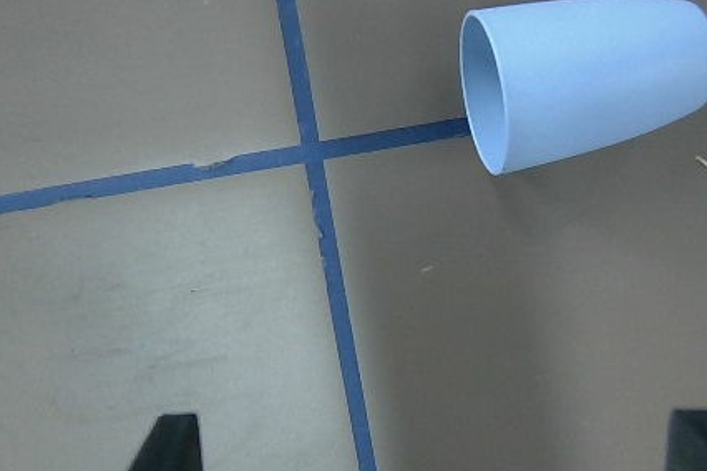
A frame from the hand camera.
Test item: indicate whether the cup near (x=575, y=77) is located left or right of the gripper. right
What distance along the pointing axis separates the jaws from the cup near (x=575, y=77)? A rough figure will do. 0.20m
